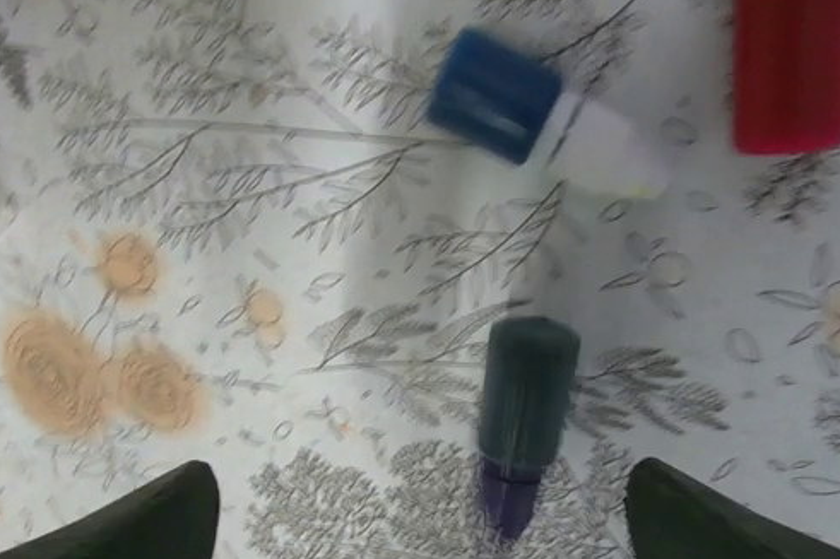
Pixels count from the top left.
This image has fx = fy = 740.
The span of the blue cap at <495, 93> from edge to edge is 2.3 centimeters.
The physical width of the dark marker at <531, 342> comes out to 1.9 centimeters.
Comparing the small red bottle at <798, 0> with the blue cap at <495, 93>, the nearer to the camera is the small red bottle.
